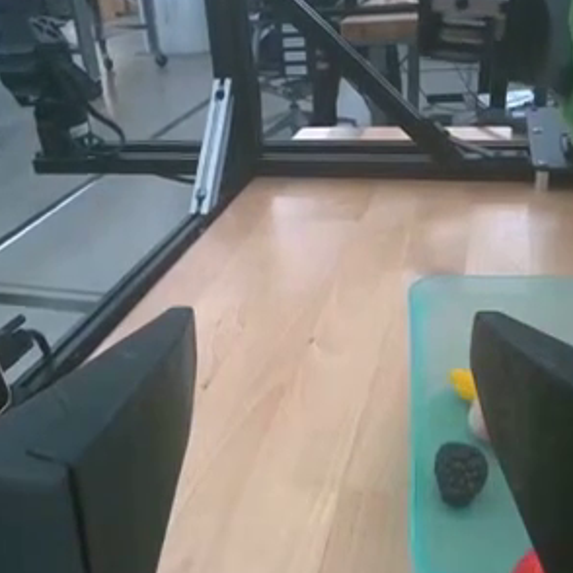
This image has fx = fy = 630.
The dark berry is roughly 0.9 inches across.
